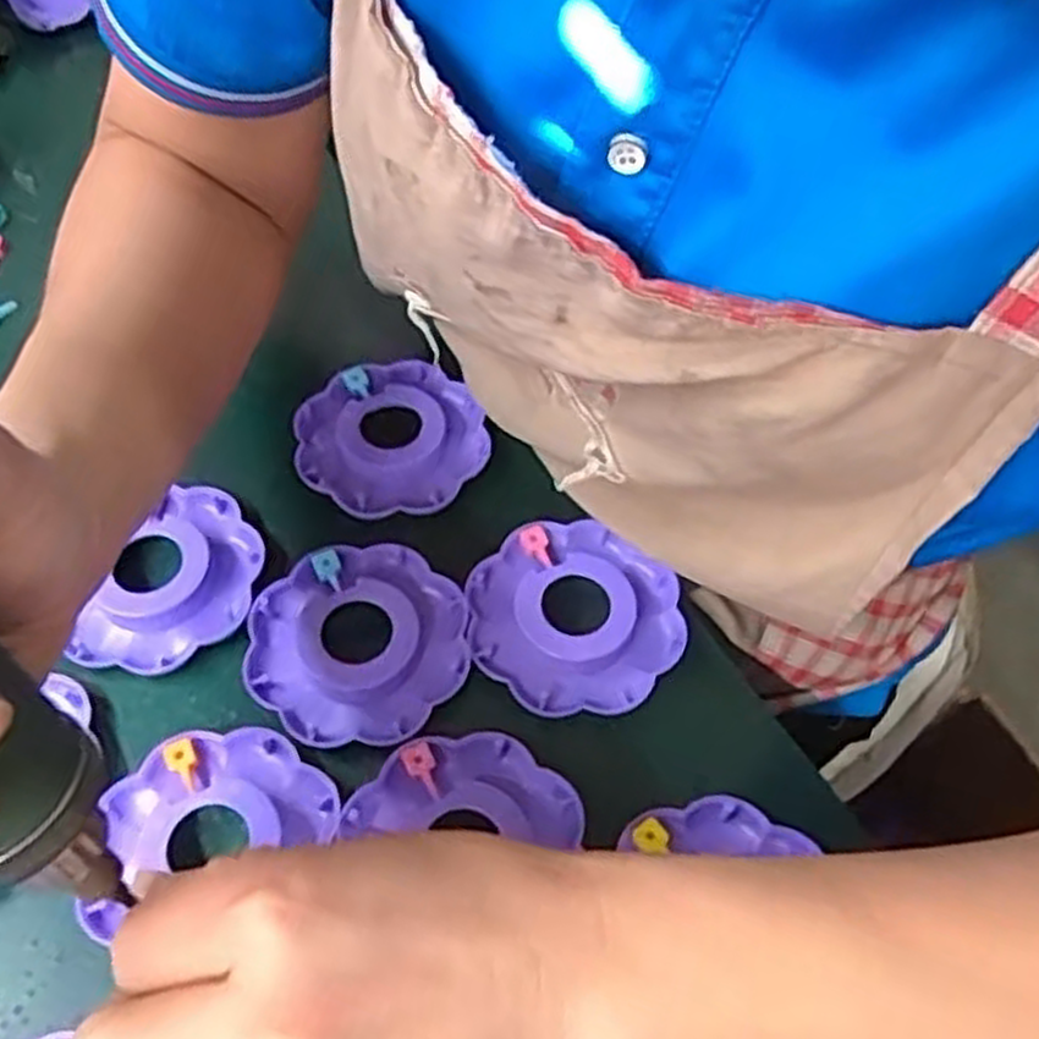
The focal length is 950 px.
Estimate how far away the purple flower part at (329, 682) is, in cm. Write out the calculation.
Edge pixels: (243, 658), (470, 658)
Physical size ≈ 8.9 cm
Apparent size = 470 - 243 = 227 px
Distance from the camera = focal length × physical size / apparent size = 950 × 8.9 / 227 = 37.2 cm
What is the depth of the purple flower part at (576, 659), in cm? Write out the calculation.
Edge pixels: (468, 630), (688, 630)
Physical size ≈ 8.8 cm
Apparent size = 688 - 468 = 220 px
Distance from the camera = focal length × physical size / apparent size = 950 × 8.8 / 220 = 38.0 cm
